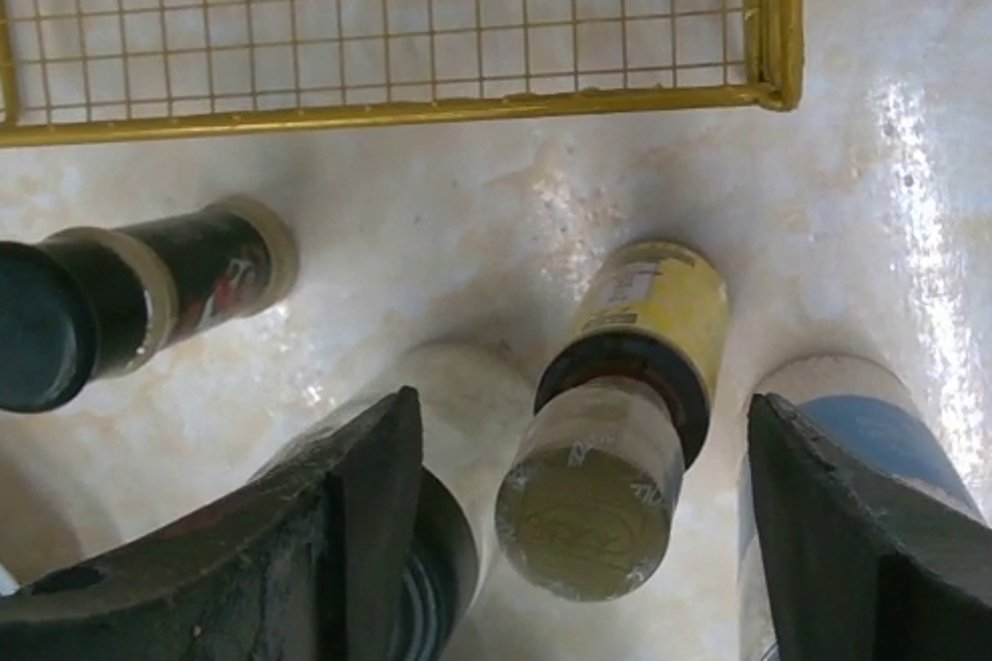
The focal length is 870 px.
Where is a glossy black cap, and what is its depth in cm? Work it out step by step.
Location: (13, 306)
Edge pixels: (15, 244), (15, 410)
Span in the image = 410 - 244 = 166 px
Physical span: about 3.9 cm
Depth = focal length * physical span / span in the image = 870 * 3.9 / 166 = 20.4 cm
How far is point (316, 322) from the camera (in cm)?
30.1
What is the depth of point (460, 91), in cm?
27.8
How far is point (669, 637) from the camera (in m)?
0.308
